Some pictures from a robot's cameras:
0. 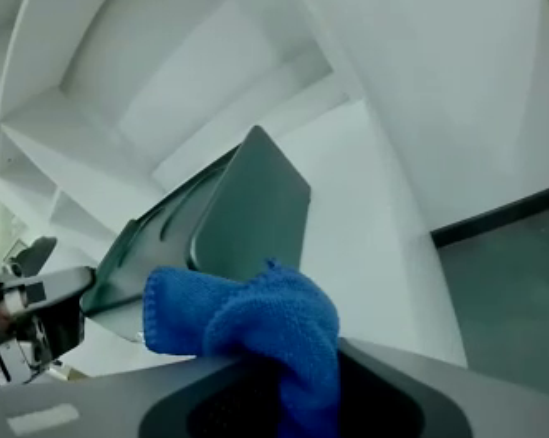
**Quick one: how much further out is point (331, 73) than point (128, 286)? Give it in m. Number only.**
0.285

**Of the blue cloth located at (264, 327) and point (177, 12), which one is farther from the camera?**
point (177, 12)

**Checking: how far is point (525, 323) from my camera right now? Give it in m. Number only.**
0.487

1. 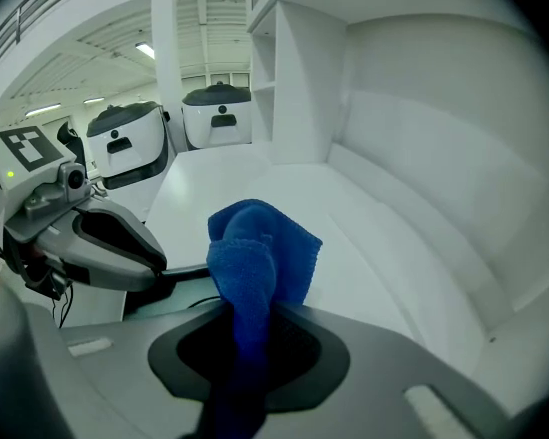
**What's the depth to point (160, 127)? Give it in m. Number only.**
0.756

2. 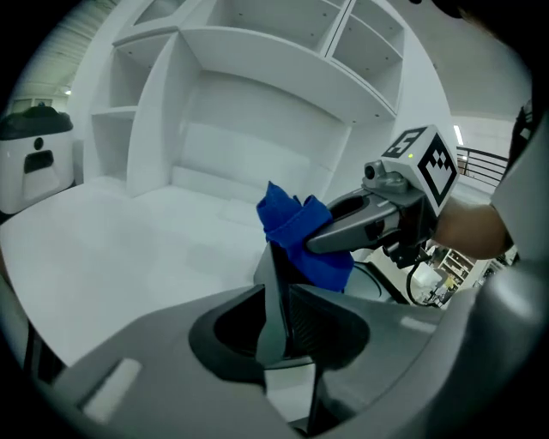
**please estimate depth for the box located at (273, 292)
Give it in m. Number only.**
0.120

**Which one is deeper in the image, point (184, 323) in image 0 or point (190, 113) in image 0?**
point (190, 113) in image 0

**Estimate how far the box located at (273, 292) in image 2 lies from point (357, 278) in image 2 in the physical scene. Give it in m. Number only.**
0.173

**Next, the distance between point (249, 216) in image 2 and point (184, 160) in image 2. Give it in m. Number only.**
0.390

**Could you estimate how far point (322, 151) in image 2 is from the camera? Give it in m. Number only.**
0.525

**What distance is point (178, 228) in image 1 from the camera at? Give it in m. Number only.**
0.255

